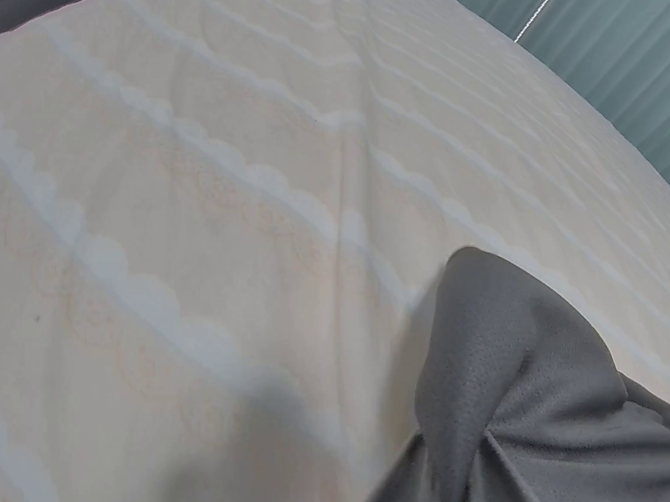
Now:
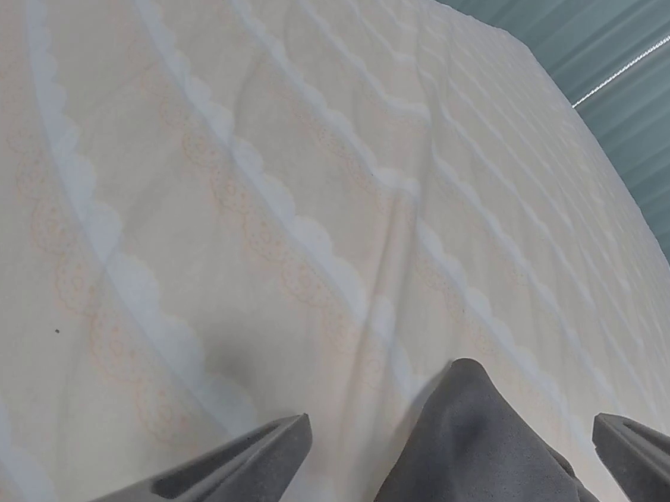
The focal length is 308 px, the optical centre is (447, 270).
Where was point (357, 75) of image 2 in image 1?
[280, 47]
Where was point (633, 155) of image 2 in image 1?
[588, 73]
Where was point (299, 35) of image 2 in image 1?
[216, 30]
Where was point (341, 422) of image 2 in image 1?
[334, 340]
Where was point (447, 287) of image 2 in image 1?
[419, 201]
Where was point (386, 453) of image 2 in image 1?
[392, 365]
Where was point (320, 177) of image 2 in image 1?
[264, 131]
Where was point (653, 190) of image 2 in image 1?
[619, 103]
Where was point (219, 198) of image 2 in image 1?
[170, 167]
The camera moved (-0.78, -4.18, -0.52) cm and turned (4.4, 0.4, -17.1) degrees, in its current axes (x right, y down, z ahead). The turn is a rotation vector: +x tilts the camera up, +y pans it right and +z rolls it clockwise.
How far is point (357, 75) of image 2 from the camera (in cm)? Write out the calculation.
Same point in image 1: (280, 47)
Lens distortion: too large to triangulate
Estimated depth ≈ 21.8 cm
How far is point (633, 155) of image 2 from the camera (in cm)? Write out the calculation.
Same point in image 1: (588, 73)
Lens distortion: too large to triangulate
Estimated depth ≈ 127.6 cm
